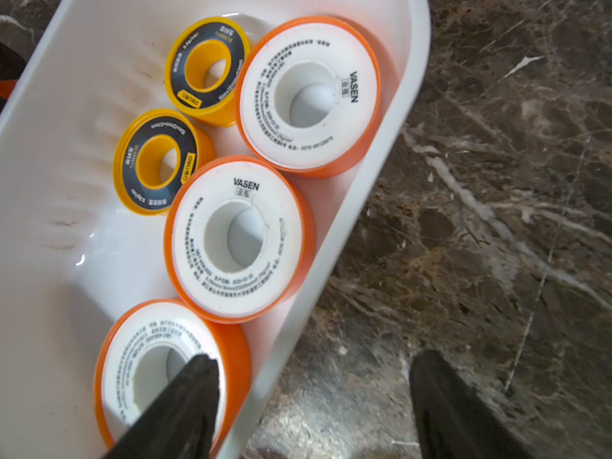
The left/right gap between the gripper fingers and the sealing tape at x=218, y=281 measures 4.6 centimetres to the left.
The side-to-side move that centers the gripper on the white tub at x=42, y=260 is 16.1 centimetres to the left.
The fingertips would come level with the white tub after a forward move of 8.7 centimetres.
